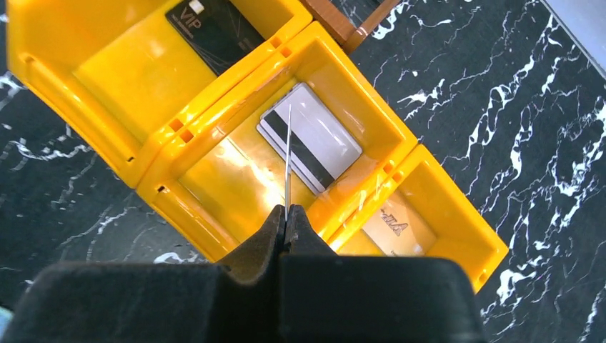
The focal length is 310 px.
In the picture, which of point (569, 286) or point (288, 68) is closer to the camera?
point (288, 68)

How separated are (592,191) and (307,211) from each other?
366mm

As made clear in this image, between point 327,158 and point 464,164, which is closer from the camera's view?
point 327,158

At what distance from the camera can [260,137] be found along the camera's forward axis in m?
0.28

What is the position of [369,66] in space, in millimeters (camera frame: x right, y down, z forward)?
(67, -110, 315)

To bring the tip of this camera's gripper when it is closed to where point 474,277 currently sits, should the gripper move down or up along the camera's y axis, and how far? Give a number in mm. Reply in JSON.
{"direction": "down", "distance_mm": 65}

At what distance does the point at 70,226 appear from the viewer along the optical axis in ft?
0.82

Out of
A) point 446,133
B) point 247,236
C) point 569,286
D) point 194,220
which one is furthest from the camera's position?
point 569,286

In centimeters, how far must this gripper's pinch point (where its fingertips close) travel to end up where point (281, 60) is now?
11.6

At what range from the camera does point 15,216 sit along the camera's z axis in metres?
0.24

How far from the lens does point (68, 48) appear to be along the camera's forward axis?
0.746ft

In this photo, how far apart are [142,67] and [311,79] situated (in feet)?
0.48

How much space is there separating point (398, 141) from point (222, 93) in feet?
0.44

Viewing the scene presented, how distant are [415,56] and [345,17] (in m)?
0.09

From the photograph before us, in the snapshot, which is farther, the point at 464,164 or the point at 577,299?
the point at 577,299

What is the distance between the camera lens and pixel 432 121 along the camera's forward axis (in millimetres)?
330

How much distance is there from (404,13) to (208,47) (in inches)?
8.18

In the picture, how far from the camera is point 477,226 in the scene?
24.7 cm

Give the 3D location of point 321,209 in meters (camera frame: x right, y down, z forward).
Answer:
(0.015, 0.028, 0.250)

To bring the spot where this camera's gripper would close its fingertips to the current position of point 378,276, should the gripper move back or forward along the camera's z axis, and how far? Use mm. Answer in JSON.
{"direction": "back", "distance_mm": 116}

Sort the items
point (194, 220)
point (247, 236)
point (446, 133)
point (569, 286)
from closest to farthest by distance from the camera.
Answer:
point (194, 220) → point (247, 236) → point (446, 133) → point (569, 286)

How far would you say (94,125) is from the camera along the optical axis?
21.7 centimetres

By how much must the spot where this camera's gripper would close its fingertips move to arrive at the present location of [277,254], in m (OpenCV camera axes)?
(0.000, 0.005, -0.061)

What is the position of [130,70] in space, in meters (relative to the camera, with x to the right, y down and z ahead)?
(-0.147, -0.088, 0.260)

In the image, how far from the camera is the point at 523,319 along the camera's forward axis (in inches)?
13.64

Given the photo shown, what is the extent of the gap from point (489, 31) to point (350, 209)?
29.1 cm

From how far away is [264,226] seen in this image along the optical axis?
11.2cm
